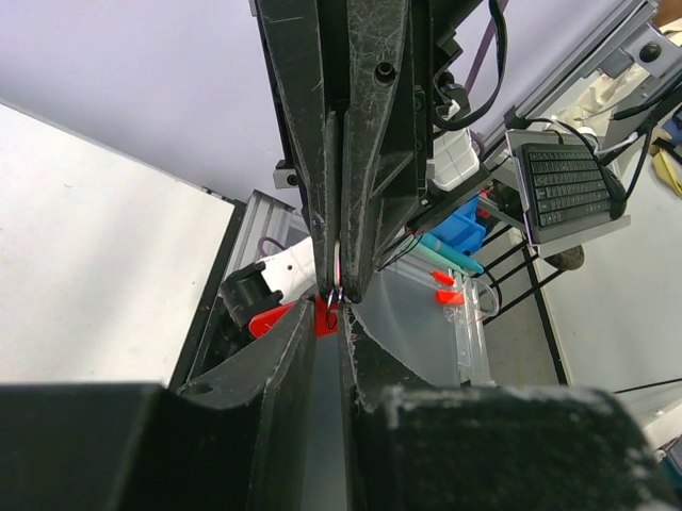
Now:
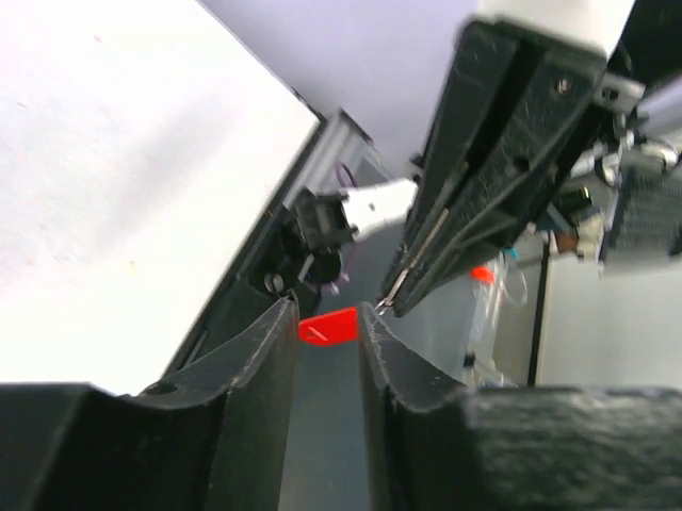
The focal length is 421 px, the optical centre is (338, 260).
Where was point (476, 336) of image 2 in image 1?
[466, 361]
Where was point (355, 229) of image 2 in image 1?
[278, 292]
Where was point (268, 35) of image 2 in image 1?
[162, 148]
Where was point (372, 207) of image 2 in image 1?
[290, 267]
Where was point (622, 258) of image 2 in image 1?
[558, 233]
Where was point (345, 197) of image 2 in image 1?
[262, 266]
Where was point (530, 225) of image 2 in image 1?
moved
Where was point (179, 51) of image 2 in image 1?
[77, 187]
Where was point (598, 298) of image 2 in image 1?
[592, 284]
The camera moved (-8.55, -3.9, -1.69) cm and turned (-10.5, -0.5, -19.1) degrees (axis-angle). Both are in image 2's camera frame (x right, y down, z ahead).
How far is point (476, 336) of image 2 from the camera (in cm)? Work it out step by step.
In image 1: (466, 361)
Lens distortion: small
Without the rotation = (466, 361) rotated by (10.5, 0.5, 19.1) degrees = (439, 319)
Shift in x = 439 - 476 = -37 px
Pixels from centre = 439 - 338 = 101 px
Depth = (focal length · move right - pixels from centre · move ahead) / shift = (421 · (-8.55) - 101 · (-1.69)) / (-37) = (-3599.55 - (-170.69)) / (-37) = -3428.86 / (-37) = 92.7 cm
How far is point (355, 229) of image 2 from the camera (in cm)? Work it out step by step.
In image 1: (278, 292)
Lens distortion: small
Without the rotation = (278, 292) rotated by (10.5, 0.5, 19.1) degrees = (287, 195)
Shift in x = 287 - 355 = -68 px
Pixels from centre = 287 - 338 = -51 px
Depth = (focal length · move right - pixels from centre · move ahead) / shift = (421 · (-8.55) - (-51) · (-1.69)) / (-68) = (-3599.55 - 86.19) / (-68) = -3685.74 / (-68) = 54.2 cm
